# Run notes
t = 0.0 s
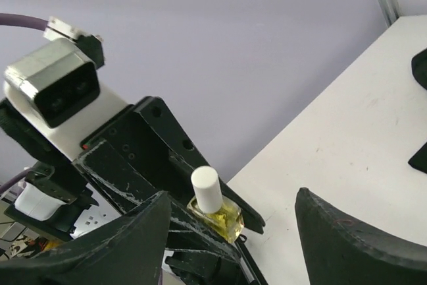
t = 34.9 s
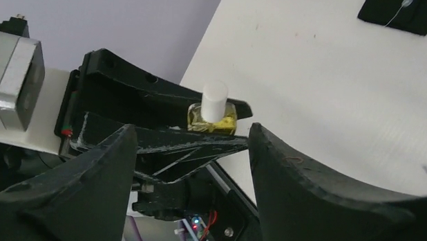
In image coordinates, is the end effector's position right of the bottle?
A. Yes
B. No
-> B
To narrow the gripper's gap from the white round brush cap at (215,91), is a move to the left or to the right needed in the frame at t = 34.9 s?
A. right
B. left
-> A
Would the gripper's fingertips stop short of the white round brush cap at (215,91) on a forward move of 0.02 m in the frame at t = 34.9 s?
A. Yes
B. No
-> A
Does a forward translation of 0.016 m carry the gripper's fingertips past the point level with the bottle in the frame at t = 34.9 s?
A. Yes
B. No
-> B
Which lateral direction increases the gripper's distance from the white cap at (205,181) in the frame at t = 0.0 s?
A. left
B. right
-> B
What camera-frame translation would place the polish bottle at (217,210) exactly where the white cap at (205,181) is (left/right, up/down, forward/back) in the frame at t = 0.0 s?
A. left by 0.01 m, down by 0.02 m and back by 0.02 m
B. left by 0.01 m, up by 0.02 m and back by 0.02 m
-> B
